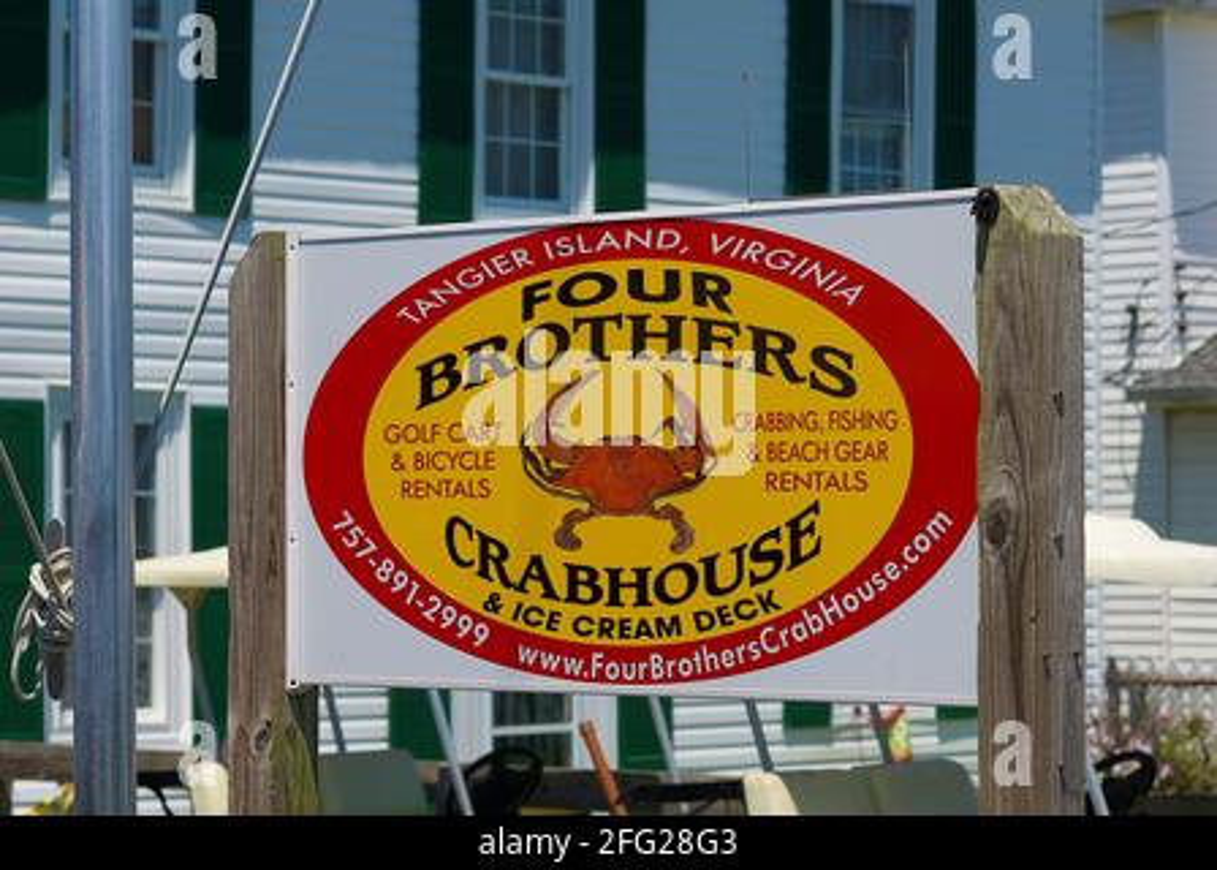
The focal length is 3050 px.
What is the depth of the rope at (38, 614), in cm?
784.8
